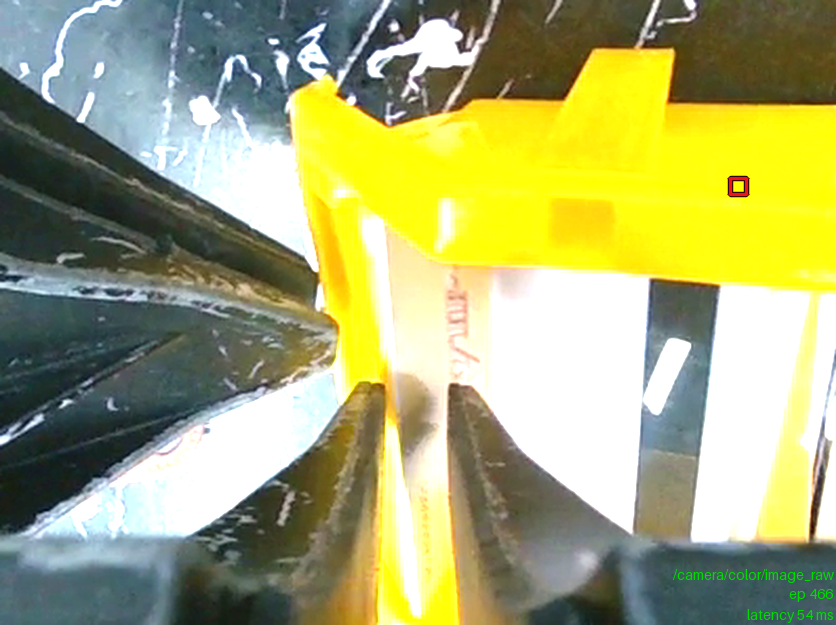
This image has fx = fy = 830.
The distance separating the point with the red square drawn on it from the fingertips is 8.1 cm.
